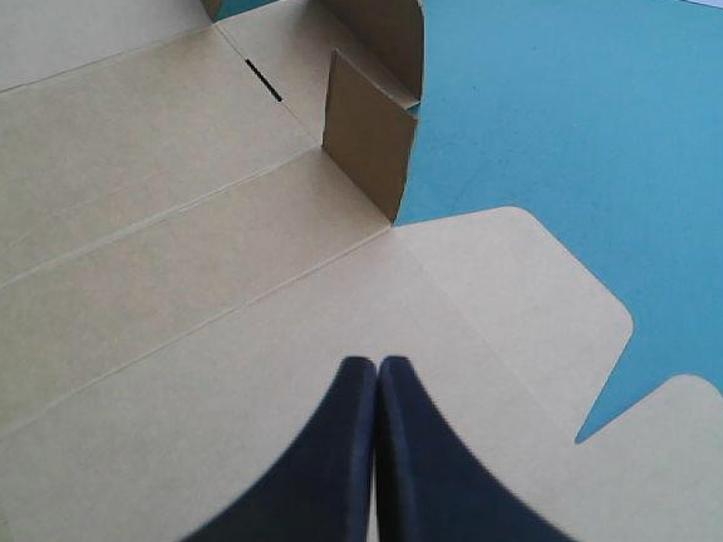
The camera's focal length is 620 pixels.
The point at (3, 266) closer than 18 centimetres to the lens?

no

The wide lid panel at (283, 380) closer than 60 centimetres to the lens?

yes

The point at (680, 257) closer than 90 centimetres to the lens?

yes

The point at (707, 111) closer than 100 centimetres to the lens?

yes

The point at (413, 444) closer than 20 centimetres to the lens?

yes

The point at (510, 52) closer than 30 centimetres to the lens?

no

